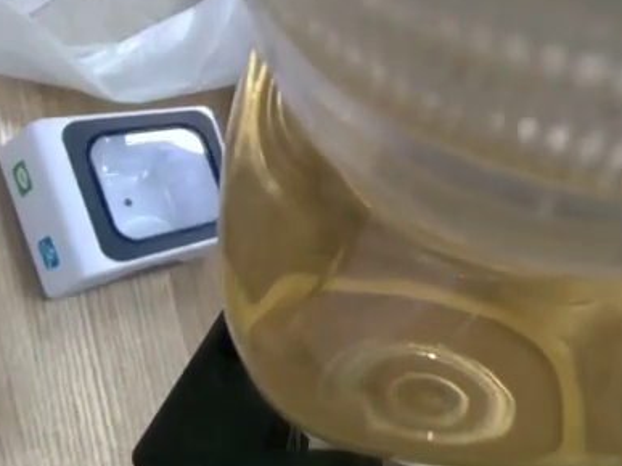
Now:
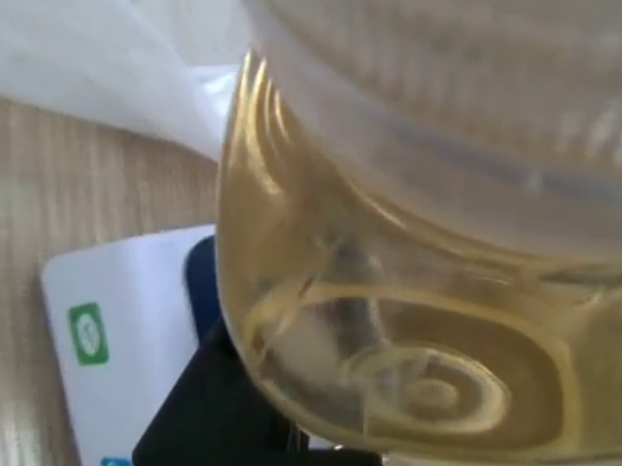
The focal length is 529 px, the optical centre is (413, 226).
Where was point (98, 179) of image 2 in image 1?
[27, 109]
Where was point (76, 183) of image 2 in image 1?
[13, 111]
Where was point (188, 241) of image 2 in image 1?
[62, 121]
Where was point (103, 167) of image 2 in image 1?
[29, 103]
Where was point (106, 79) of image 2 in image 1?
[16, 48]
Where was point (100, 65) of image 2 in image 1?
[10, 40]
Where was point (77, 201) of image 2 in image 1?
[15, 121]
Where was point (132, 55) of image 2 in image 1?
[24, 32]
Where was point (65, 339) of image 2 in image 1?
[11, 183]
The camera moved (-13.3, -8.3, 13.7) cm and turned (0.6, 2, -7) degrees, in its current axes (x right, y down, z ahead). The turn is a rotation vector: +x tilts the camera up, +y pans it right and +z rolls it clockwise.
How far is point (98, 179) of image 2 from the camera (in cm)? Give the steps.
Same point in image 1: (27, 109)
Lens distortion: small
Corrected for the turn = (27, 109) rotated by (-0.6, -2, 7) degrees = (17, 63)
Shift in y = 63 - 179 = -116 px
Pixels from centre = 63 - 226 = -163 px
Depth = (focal length * move down - pixels from centre * move ahead) / shift = (529 * (-8.3) - (-163) * 13.7) / (-116) = (-4390.7 - (-2233.1)) / (-116) = -2157.6 / (-116) = 18.6 cm
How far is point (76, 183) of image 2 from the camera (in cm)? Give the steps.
Same point in image 1: (13, 111)
Lens distortion: small
Corrected for the turn = (13, 111) rotated by (-0.6, -2, 7) degrees = (2, 64)
Shift in y = 64 - 183 = -119 px
Pixels from centre = 64 - 226 = -162 px
Depth = (focal length * move down - pixels from centre * move ahead) / shift = (529 * (-8.3) - (-162) * 13.7) / (-119) = (-4390.7 - (-2219.4)) / (-119) = -2171.3 / (-119) = 18.2 cm
